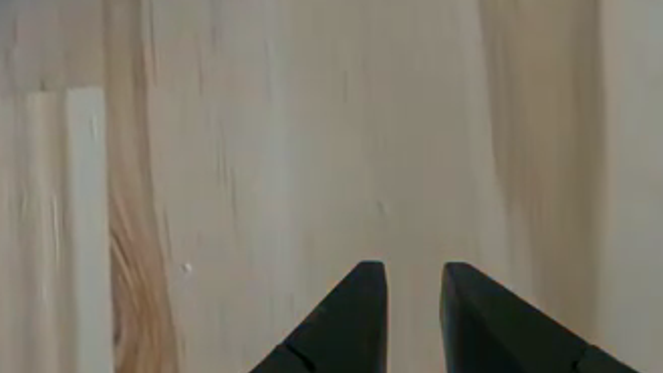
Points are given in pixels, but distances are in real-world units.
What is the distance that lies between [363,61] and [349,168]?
27mm

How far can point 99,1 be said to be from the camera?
6.48 inches

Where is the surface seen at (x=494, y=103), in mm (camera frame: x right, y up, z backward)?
(40, 20, -157)

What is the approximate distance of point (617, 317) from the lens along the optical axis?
0.150 m

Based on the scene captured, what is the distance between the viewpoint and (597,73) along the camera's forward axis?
0.512 ft

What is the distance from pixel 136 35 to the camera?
16.3cm

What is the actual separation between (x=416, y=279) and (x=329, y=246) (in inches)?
0.86

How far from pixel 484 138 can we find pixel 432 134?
0.013m

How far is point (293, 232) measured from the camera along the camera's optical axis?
15.6 cm

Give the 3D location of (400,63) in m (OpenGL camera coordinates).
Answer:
(0.017, 0.030, -0.159)

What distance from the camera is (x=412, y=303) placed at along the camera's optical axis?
153 millimetres

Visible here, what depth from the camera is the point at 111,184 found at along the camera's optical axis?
15.9 cm

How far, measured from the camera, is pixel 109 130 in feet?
0.527

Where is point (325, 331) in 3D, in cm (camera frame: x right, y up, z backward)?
(-0.1, -1.7, -7.8)

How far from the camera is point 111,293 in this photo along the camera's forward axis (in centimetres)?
15.6

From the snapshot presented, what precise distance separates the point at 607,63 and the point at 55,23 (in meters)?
0.137

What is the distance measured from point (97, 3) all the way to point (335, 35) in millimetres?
60

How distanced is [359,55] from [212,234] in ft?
0.184
